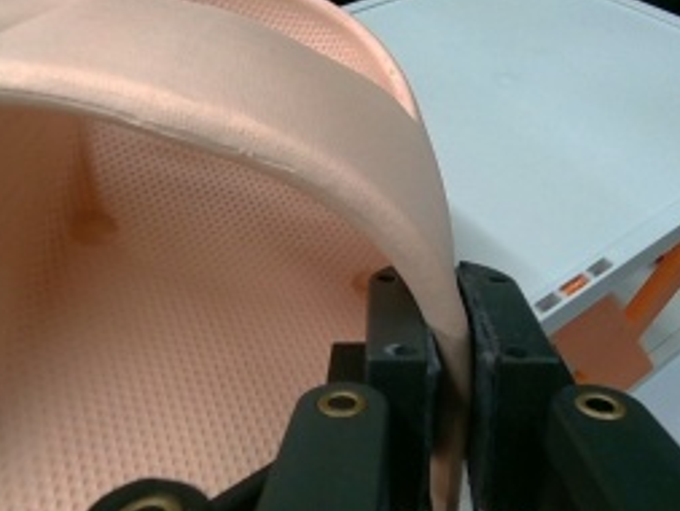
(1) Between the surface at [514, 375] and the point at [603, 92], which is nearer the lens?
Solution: surface at [514, 375]
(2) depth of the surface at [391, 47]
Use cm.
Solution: 32.6
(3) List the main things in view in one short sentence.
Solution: There is a peach-coloured item with a dotted inner texture, a black gripper, a pale flat surface and some orange parts beyond its edge.
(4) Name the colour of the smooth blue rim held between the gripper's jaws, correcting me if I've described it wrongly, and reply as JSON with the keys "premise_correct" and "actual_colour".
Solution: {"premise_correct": false, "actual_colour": "pale pink or peach"}
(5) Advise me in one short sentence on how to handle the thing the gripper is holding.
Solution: Keep a gentle but steady grip on its edge and move it slowly so that it doesn't slip or get bent out of shape.
